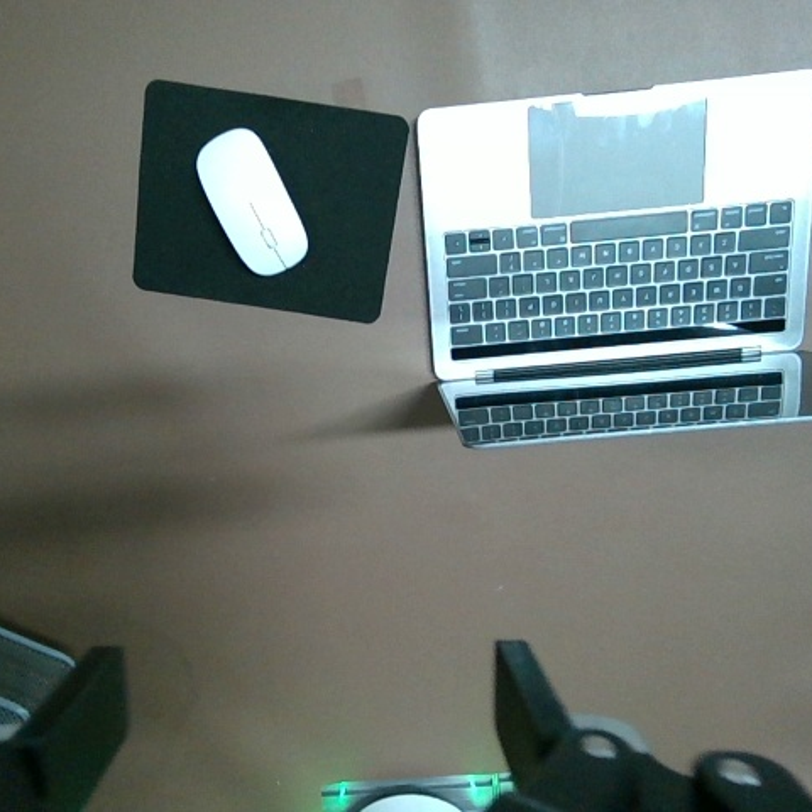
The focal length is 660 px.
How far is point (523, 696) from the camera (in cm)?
12.4
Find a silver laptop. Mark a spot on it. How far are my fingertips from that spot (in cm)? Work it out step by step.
Where the fingertips would meet: pixel (312, 661), depth: about 16.4 cm
Silver laptop: pixel (616, 237), depth: about 51.6 cm
Forward = object depth - fingertip depth = 51.6 - 16.4 = 35.2 cm
Right of the fingertips: about 21.8 cm
Down from the fingertips: about -20.1 cm
Straight-line distance = sqrt(forward^2 + right^2 + down^2) = sqrt(35.2^2 + 21.8^2 + (-20.1)^2) = 46.0 cm
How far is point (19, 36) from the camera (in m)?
0.495
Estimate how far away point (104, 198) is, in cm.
52.3
